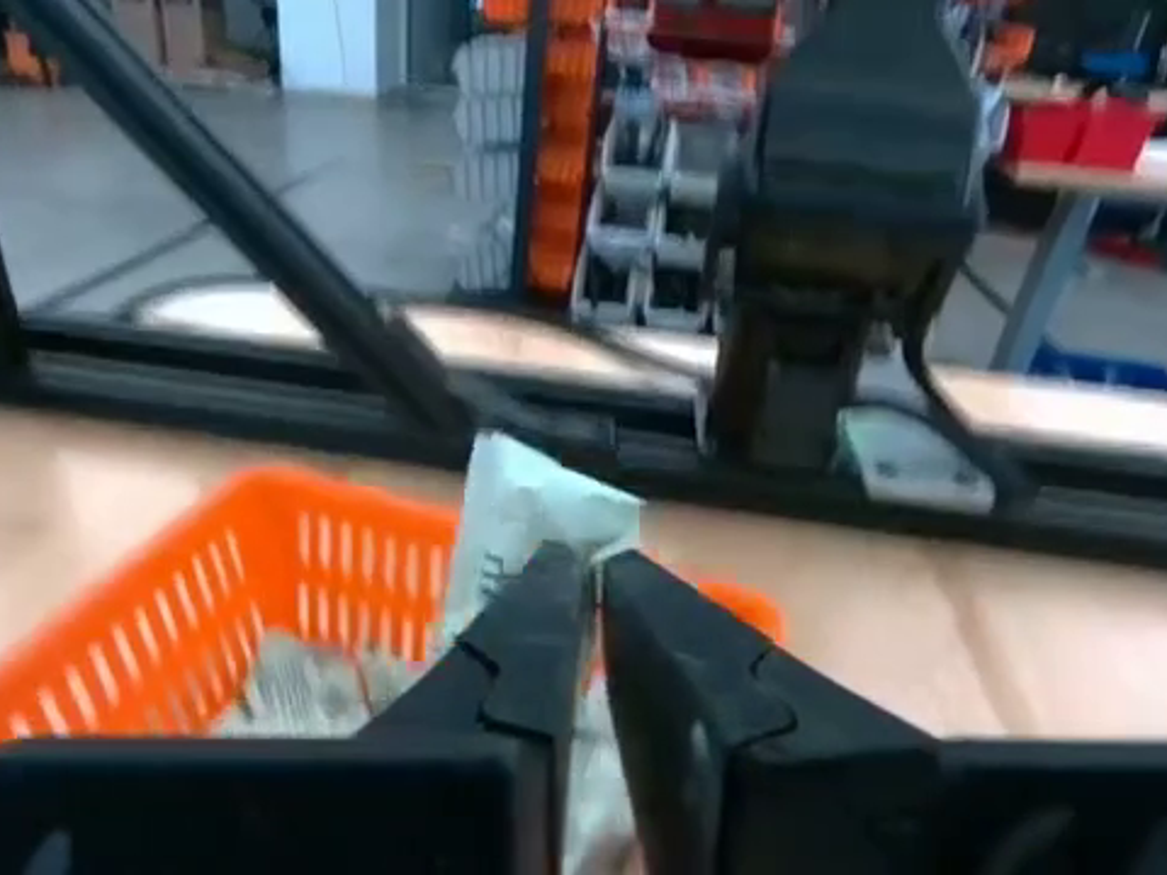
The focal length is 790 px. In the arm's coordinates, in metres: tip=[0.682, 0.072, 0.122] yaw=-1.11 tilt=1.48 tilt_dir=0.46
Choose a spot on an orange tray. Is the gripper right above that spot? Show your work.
Orange tray: at (188, 606)
Going straight down, the gripper lands: below the image
Gap right in the image: about -0.091 m
Gap up in the image: about 0.074 m
Image right, in the arm's axes = (cos(yaw), sin(yaw)) = (cos(-1.11), sin(-1.11)) = (0.445, -0.896)
Image up, in the arm's axes = (-sin(yaw), cos(yaw)) = (0.896, 0.445)
Move = gap right * image right + gap up * image up = -0.091 * (0.445, -0.896) + 0.074 * (0.896, 0.445) = (0.026, 0.114) m
New position = tip + move = (0.682, 0.072) + (0.026, 0.114) = (0.708, 0.186) m
Length of the move = sqrt(0.026^2 + 0.114^2) = 0.117 m
Lined up (within 0.02 m)? 0.117 >= 0.02, so no
